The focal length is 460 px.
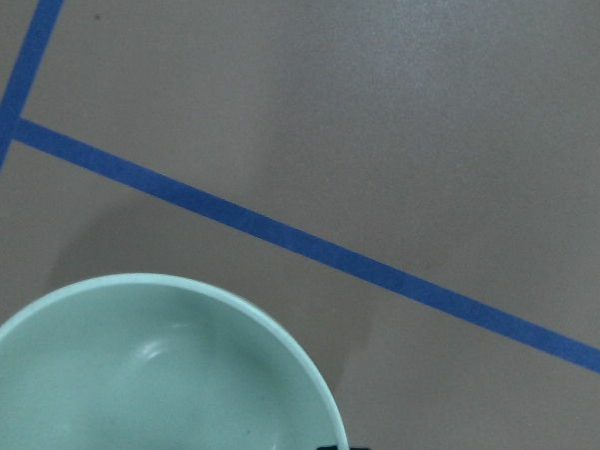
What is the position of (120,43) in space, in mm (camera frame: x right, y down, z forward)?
(-76, -77, 194)

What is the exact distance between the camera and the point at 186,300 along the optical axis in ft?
0.585

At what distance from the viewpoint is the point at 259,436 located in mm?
192

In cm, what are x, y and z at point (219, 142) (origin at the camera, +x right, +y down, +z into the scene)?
(-3.5, -3.5, 19.7)

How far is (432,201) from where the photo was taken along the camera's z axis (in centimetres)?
20.0

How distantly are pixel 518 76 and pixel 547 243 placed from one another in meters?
0.074

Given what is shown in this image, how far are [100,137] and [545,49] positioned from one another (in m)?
0.195

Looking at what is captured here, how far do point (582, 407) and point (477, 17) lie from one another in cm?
17.9

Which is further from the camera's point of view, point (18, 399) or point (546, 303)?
point (546, 303)

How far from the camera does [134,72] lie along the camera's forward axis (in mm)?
195

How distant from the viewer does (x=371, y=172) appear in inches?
7.82

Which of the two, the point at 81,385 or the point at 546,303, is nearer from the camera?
the point at 81,385

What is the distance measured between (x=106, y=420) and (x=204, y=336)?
0.052 metres

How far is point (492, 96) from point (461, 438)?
0.499ft

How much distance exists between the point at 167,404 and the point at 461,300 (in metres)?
0.133

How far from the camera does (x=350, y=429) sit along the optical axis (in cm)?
20.5

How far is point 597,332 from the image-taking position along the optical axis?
0.668 feet

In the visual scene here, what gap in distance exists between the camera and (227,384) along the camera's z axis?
0.191 m

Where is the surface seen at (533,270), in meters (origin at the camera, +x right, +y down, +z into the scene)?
(0.103, 0.020, 0.202)

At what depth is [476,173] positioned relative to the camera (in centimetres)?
19.9
